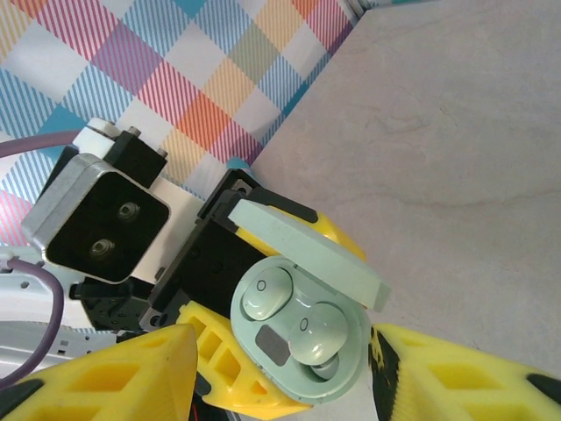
The estimate for the length of the earbud at (318, 337) is 20 millimetres.
The physical width of the earbud at (318, 337) comes out to 14 millimetres.
